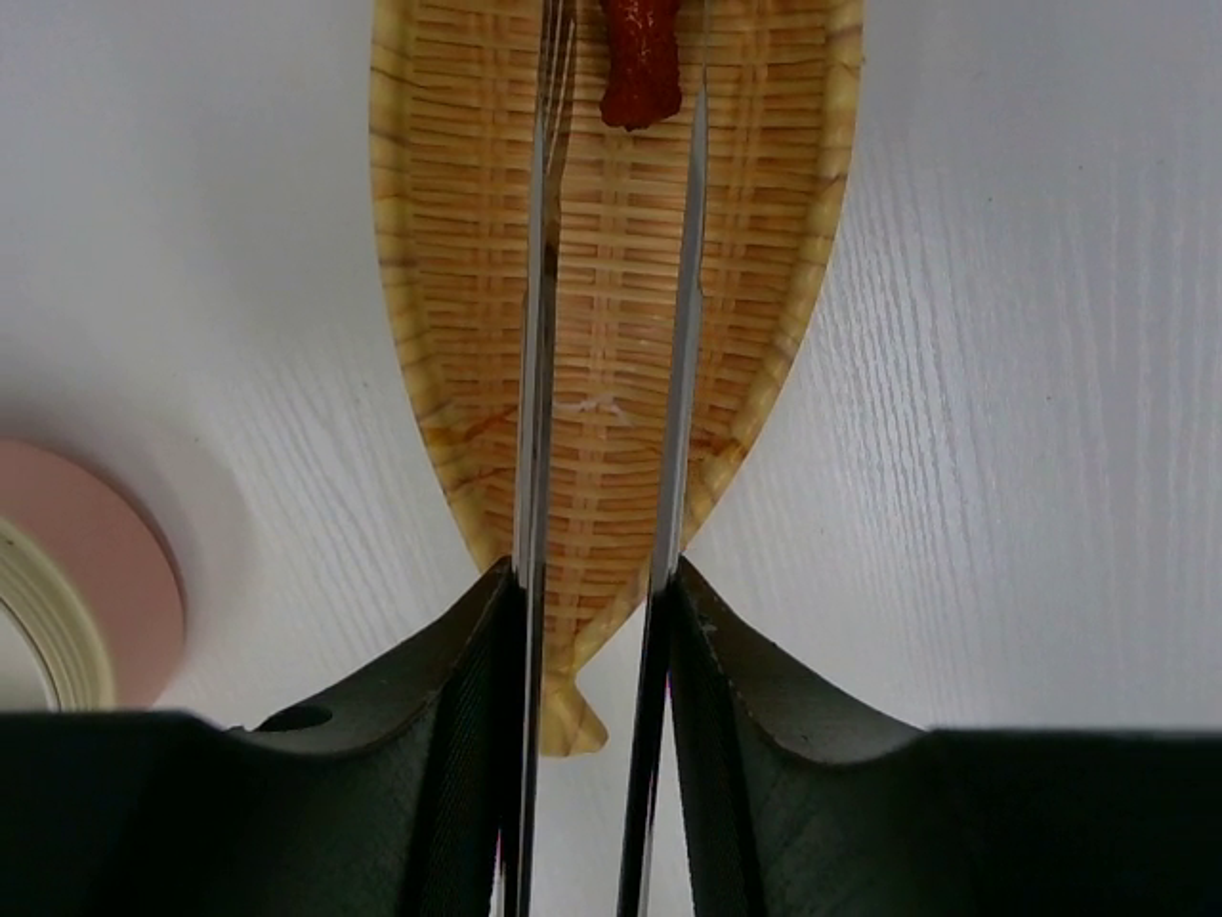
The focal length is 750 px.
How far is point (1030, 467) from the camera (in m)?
0.207
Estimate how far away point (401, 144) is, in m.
0.171
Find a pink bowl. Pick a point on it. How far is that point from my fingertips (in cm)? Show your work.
Where the fingertips would meet: pixel (592, 566), depth ≈ 14.9 cm
Pink bowl: pixel (86, 530), depth ≈ 22.5 cm
Forward = object depth - fingertip depth = 22.5 - 14.9 = 7.6 cm
Right of the fingertips ≈ -15.6 cm
Down from the fingertips ≈ 0.0 cm
Straight-line distance = sqrt(forward^2 + right^2 + down^2) = sqrt(7.6^2 + (-15.6)^2 + 0.0^2) = 17.4 cm
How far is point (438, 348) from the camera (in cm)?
19.0
